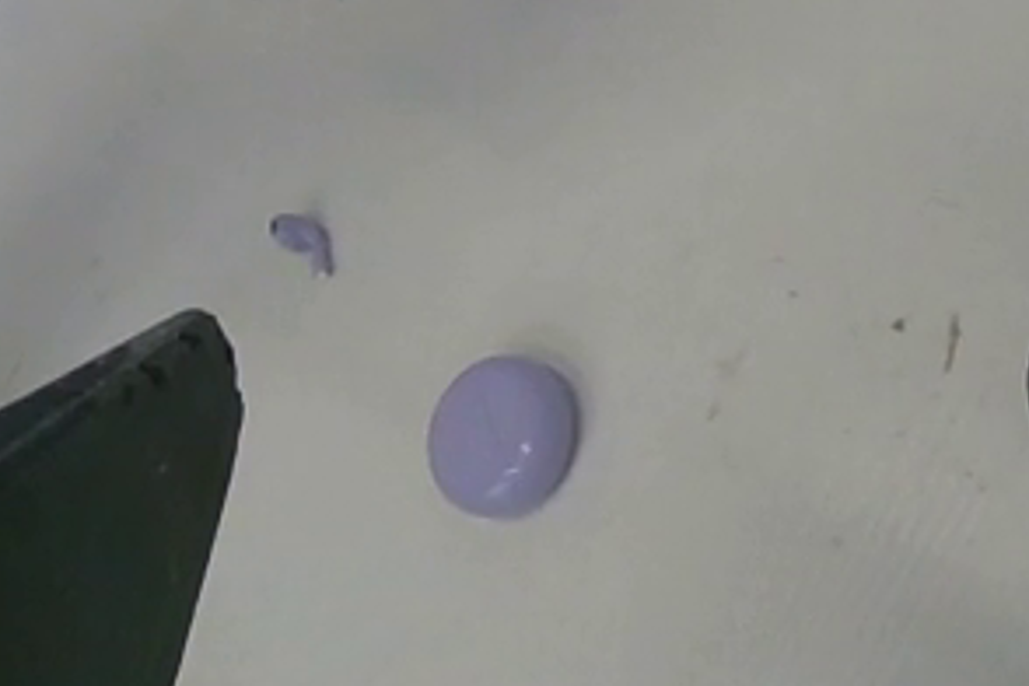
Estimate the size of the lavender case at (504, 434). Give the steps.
Physical span ≈ 4.9 cm
Endpoints: (504, 355), (504, 519)
Span in the image = 519 - 355 = 164 px
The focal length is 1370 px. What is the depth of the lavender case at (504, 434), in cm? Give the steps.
Depth = focal length · physical span / span in the image = 1370 · 4.9 / 164 = 40.9 cm
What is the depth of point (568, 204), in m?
0.454
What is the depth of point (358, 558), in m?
0.446
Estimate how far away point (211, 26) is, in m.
0.618
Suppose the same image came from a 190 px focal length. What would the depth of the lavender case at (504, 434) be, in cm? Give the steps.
Depth = focal length · physical span / span in the image = 190 · 4.9 / 164 = 5.7 cm
